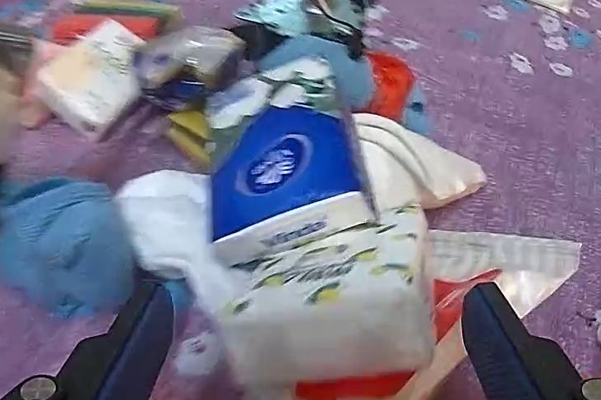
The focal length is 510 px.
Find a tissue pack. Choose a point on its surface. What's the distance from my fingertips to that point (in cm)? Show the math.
Where the fingertips would meet: at (318, 293), depth ≈ 12.9 cm
Tissue pack: at (284, 159), depth ≈ 16.4 cm
Forward = object depth − fingertip depth = 16.4 − 12.9 = 3.5 cm
Right of the fingertips ≈ -1.1 cm
Down from the fingertips ≈ -3.5 cm
Total distance = √(forward² + right² + down²) = √(3.5² + (-1.1)² + (-3.5)²) = 5.1 cm
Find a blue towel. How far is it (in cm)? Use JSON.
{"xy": [60, 245], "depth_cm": 15.2}
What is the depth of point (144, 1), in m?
0.34
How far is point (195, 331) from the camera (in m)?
0.17
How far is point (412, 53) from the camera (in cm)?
32.6
